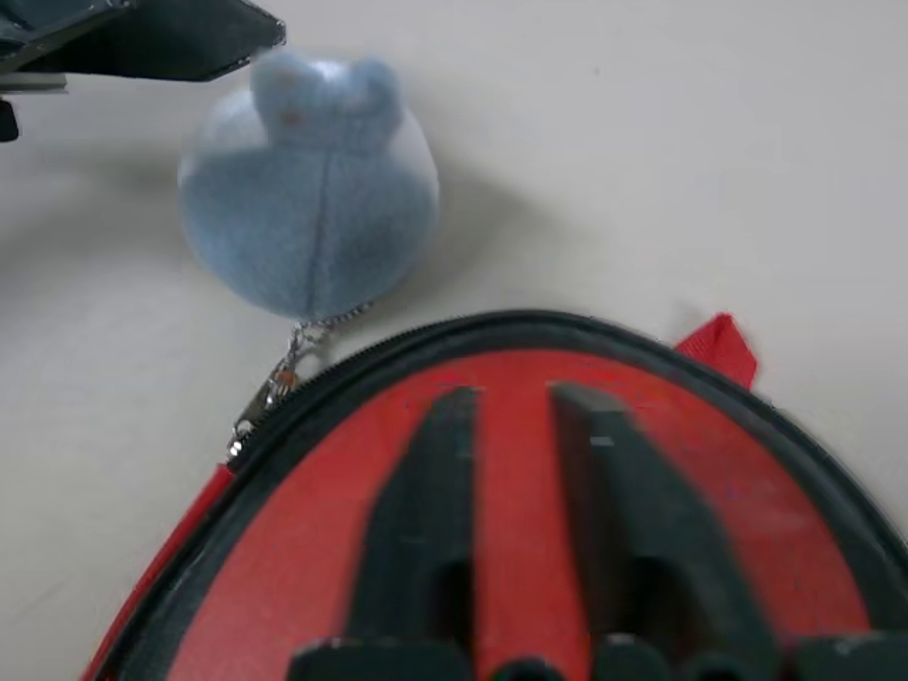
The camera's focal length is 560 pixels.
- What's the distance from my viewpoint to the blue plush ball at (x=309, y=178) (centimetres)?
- 14.4cm
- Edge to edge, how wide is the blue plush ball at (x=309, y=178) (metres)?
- 0.070m
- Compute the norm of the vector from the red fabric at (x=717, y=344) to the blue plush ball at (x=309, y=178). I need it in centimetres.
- 13.2cm
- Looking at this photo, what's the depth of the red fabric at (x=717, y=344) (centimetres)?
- 17.6cm
